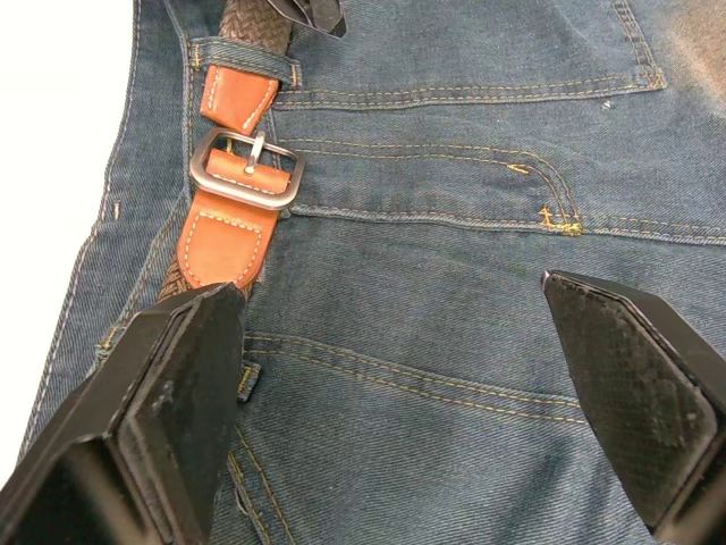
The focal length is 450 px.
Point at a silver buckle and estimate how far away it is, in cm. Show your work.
Location: (270, 201)
Endpoints: (195, 151), (299, 180)
Apparent size = sqrt((299 - 195)^2 + (180 - 151)^2) = 108 px
Actual size: about 3.6 cm
Depth = focal length * actual size / apparent size = 450 * 3.6 / 108 = 15.0 cm
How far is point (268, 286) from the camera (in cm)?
15.4
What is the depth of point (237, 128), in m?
0.17
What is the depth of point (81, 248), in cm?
15.4
